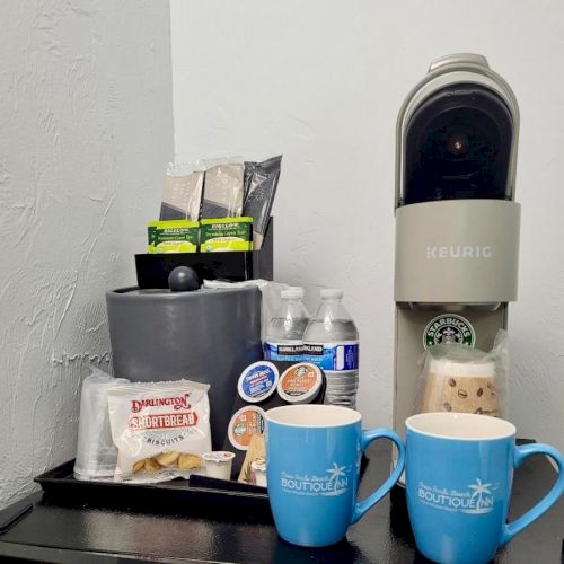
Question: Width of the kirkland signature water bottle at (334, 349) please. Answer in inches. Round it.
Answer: around 2 in

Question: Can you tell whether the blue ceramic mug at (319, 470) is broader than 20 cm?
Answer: nope

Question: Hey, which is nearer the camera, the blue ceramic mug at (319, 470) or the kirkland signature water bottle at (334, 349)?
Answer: the blue ceramic mug

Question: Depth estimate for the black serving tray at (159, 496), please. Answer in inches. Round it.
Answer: around 29 in

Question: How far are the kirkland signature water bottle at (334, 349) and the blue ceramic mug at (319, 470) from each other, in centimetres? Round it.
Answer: around 20 cm

